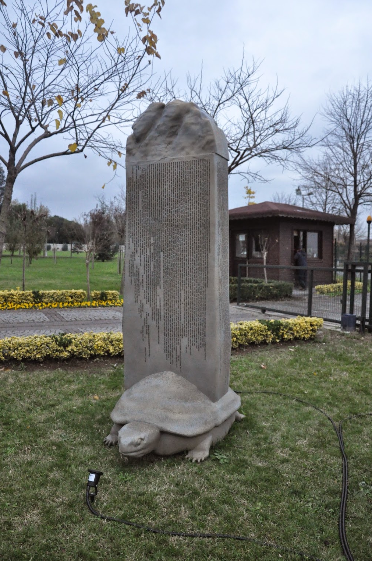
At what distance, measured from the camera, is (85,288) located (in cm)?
1787

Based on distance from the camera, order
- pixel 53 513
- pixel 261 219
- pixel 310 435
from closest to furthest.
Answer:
1. pixel 53 513
2. pixel 310 435
3. pixel 261 219

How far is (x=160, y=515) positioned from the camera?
2797 millimetres

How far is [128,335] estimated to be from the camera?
13.8ft

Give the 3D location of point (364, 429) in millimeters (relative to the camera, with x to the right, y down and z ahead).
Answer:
(1786, 1489, 4195)

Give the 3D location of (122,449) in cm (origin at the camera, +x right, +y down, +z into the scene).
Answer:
(-50, 133, 328)

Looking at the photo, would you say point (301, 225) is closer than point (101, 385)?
No

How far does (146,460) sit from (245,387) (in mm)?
2271

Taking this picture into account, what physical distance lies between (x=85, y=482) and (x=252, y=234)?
16.4 meters

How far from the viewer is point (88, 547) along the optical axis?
2481 mm

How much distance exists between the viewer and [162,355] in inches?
160

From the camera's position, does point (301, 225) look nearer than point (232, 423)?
No

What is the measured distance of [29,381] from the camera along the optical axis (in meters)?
5.48

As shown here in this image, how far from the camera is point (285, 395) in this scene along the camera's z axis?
5154mm

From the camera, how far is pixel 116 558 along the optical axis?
2.41 m

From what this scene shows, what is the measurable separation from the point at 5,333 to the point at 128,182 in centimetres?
560

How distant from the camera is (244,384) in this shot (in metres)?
5.60

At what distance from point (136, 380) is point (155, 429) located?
0.83 m

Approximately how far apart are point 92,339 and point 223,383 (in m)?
3.31

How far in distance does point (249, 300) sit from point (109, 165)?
8.90 metres

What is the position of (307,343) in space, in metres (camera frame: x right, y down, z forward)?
(2.36, 1.23, 8.10)

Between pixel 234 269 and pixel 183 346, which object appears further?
pixel 234 269

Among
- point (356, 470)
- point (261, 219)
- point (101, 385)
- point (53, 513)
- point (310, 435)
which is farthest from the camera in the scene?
point (261, 219)
